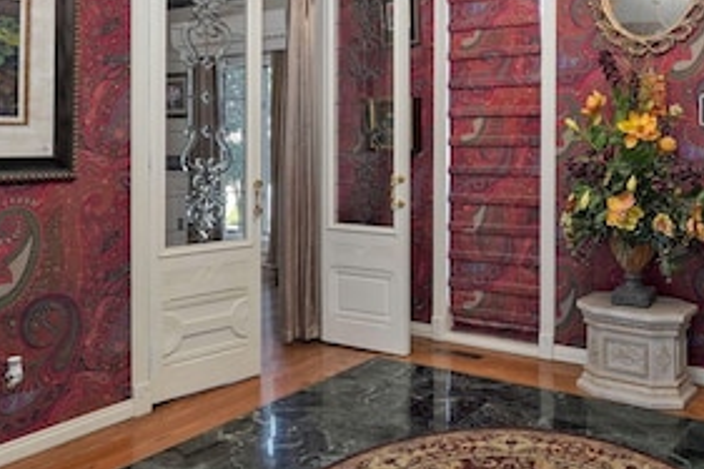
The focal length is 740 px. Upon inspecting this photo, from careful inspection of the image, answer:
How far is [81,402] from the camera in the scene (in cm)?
358

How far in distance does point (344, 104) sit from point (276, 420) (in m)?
1.94

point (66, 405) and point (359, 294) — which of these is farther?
point (359, 294)

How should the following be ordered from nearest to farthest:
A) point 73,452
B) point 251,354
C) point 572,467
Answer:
point 572,467 < point 73,452 < point 251,354

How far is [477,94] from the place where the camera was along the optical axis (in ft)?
14.1

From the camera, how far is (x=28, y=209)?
330cm

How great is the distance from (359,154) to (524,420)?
1948 mm

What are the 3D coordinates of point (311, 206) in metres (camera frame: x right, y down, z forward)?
(-0.23, -0.19, 4.85)

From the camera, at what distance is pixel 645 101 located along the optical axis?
3422mm

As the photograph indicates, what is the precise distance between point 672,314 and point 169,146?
256 cm

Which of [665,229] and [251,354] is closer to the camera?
[665,229]

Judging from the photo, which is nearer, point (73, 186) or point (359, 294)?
point (73, 186)

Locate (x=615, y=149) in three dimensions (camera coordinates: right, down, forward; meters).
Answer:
(1.31, -0.42, 3.48)

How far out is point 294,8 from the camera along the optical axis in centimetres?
460

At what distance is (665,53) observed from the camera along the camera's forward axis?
351cm

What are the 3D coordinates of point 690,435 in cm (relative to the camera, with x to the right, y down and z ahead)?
(144, 85, 304)

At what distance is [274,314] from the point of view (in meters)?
5.55

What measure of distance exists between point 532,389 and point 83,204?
226 centimetres

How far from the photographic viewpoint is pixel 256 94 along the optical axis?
397 centimetres

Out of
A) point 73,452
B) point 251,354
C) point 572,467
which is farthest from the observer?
point 251,354

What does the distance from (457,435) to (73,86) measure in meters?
2.20

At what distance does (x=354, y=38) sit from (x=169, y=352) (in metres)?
2.04

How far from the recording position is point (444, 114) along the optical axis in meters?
4.40
